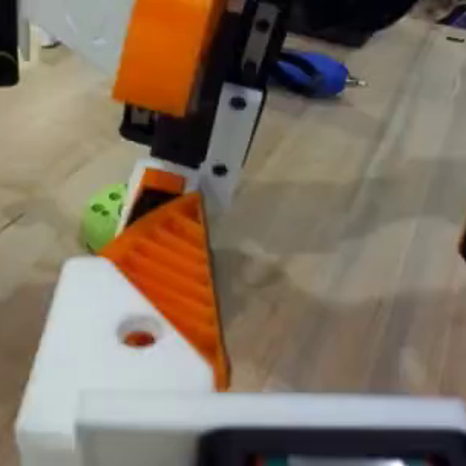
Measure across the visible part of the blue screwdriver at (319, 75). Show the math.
Real size ≈ 4.7 cm
Edges: (311, 97), (327, 57)
Size in pixels = √((327 − 311)² + (97 − 57)²) = 43 px
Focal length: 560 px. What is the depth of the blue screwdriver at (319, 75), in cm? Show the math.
Depth = focal length × real size / size in pixels = 560 × 4.7 / 43 = 61.2 cm
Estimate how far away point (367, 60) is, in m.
0.751
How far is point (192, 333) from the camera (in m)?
0.130
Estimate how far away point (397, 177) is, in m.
0.524
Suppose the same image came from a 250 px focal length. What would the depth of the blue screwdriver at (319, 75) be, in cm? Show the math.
Depth = focal length × real size / size in pixels = 250 × 4.7 / 43 = 27.3 cm
